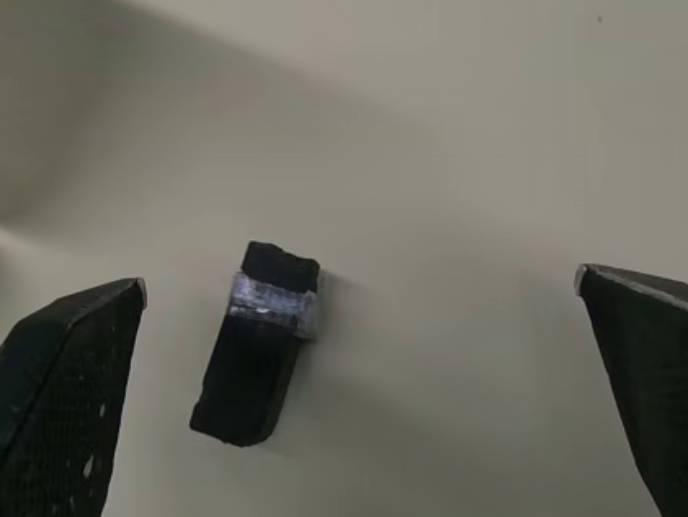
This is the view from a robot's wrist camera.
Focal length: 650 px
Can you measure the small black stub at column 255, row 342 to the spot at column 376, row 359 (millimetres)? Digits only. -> 27
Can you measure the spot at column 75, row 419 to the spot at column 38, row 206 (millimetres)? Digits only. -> 91
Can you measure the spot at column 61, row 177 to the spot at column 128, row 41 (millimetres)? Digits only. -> 41
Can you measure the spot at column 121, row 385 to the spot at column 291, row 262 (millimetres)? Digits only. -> 48
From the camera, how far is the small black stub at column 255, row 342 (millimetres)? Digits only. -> 126
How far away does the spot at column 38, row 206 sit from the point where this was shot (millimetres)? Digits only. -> 148
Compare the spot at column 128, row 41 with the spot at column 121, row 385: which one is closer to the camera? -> spot at column 121, row 385
